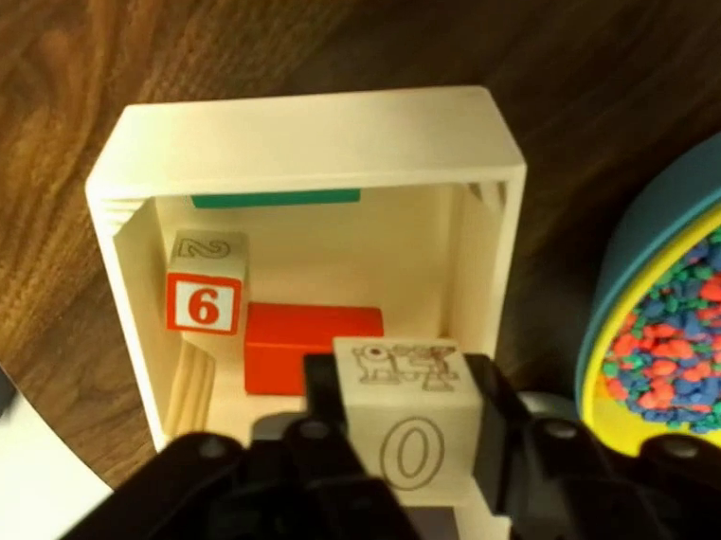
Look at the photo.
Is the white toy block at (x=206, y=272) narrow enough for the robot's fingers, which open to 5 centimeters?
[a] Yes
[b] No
a
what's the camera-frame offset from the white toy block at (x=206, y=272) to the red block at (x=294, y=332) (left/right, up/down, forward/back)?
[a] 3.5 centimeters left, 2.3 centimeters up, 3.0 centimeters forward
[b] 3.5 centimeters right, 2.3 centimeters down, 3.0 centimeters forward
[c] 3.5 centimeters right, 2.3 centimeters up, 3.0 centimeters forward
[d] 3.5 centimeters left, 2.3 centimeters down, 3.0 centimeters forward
b
